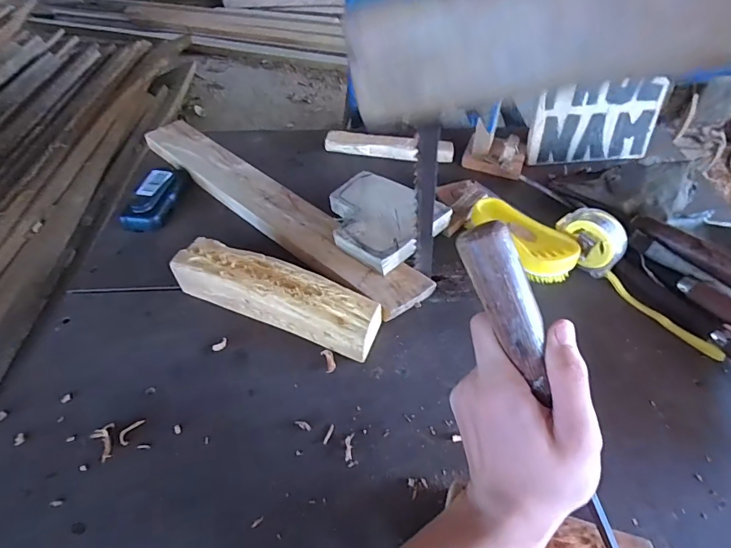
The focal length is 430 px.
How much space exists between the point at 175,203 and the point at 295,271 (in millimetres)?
223

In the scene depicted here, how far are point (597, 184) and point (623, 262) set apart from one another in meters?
0.12

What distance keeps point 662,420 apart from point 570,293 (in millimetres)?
142

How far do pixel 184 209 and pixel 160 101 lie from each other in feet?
4.80

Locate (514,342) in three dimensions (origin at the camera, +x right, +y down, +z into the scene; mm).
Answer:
(84, 38, 237)

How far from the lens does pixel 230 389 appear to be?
378mm

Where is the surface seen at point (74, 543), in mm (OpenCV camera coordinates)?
(-203, 189, 309)

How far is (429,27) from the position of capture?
0.17 m

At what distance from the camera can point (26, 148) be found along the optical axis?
1266mm

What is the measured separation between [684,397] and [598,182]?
27.1 cm

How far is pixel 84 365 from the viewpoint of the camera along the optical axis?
1.314 ft

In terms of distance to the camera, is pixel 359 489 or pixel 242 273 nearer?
pixel 359 489

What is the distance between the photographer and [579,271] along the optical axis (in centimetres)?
45.6

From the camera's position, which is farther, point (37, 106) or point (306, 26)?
point (306, 26)

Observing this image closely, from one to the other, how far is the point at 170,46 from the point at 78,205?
39.16 inches

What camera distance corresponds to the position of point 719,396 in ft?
1.20

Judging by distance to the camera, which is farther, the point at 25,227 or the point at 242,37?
the point at 242,37

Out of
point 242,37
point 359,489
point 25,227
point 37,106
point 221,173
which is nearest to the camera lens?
point 359,489

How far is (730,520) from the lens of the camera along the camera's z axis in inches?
11.83

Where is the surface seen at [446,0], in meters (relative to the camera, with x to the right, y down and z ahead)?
(0.031, -0.104, 0.162)

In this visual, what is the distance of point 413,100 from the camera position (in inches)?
7.48

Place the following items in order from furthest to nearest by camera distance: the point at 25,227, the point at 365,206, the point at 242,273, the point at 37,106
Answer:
1. the point at 37,106
2. the point at 25,227
3. the point at 365,206
4. the point at 242,273

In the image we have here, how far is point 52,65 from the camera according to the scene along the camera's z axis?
1464mm
